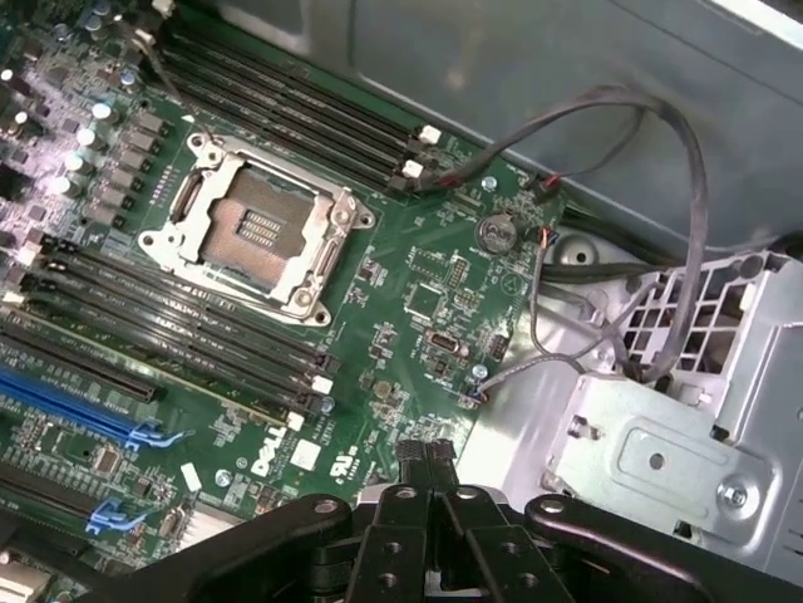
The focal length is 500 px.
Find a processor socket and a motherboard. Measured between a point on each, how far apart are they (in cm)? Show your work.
Processor socket: at (255, 231), depth ≈ 25.1 cm
Motherboard: at (241, 310), depth ≈ 24.9 cm
Gap in the image plane ≈ 4.1 cm
Depth gap = 25.1 - 24.9 = 0.2 cm
Distance = sqrt(gap in the image plane^2 + depth gap^2) = sqrt(4.1^2 + 0.2^2) = 4.1 cm
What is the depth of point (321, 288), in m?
0.250
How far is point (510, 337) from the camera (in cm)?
26.6
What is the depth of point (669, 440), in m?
0.189
